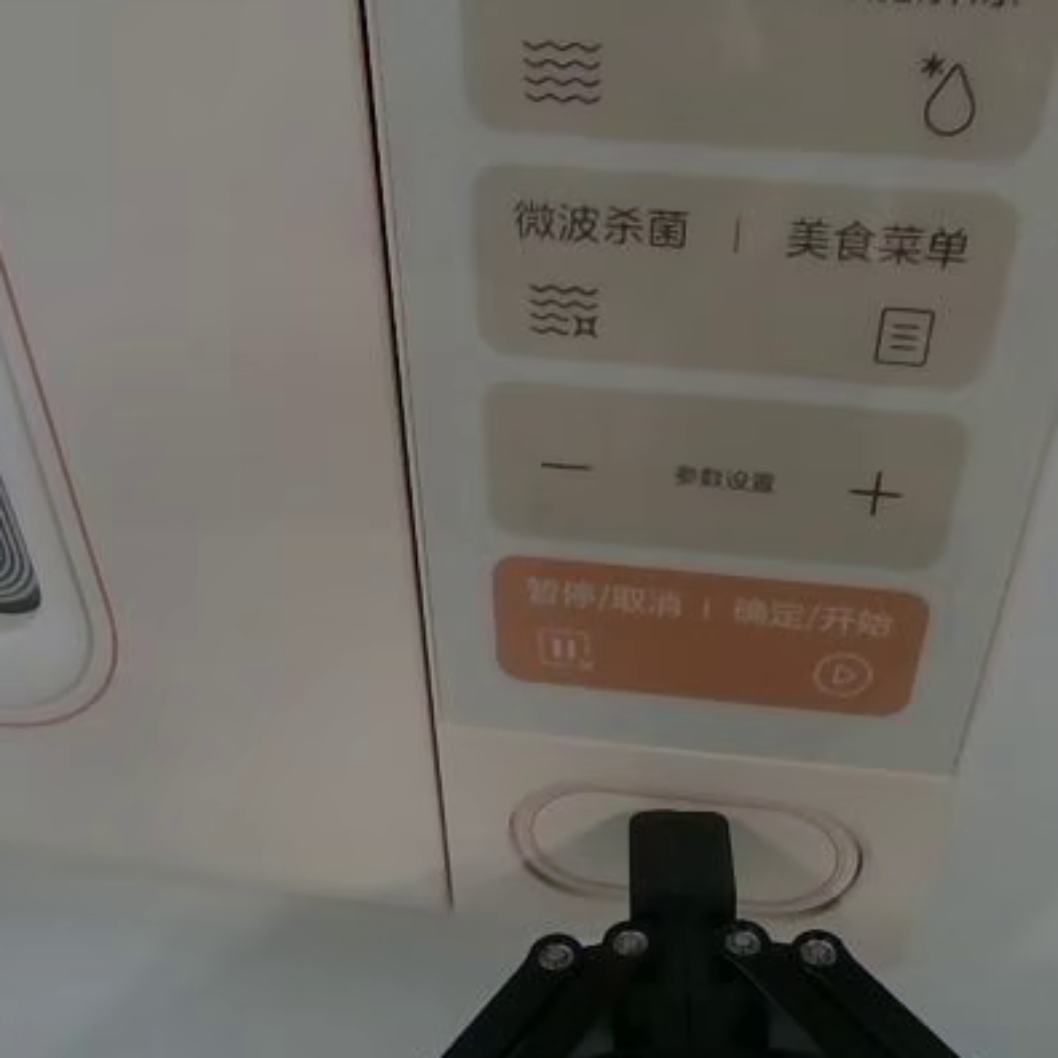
### Where along the depth axis is the button at pixel 762,480, counting from the camera? Give it in centimeters. Leave out the unit.
13.0

### Give an estimate of the overall length of the button at pixel 762,480. Give it in centimeters. Leave out the unit.
5.7

